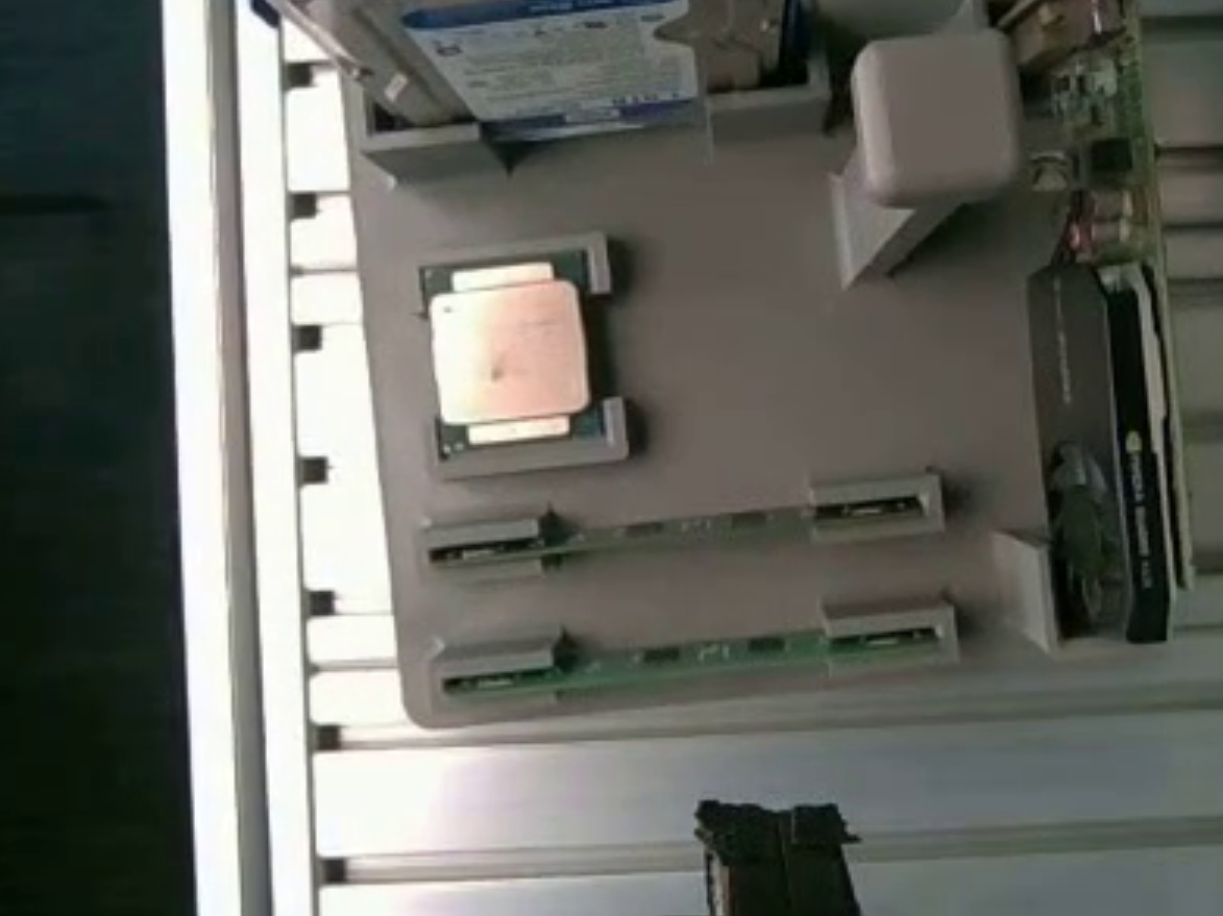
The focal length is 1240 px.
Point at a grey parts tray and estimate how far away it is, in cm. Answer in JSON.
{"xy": [802, 404], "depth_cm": 35.8}
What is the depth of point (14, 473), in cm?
124.2
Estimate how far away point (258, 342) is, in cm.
37.1
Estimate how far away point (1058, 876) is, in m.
0.360
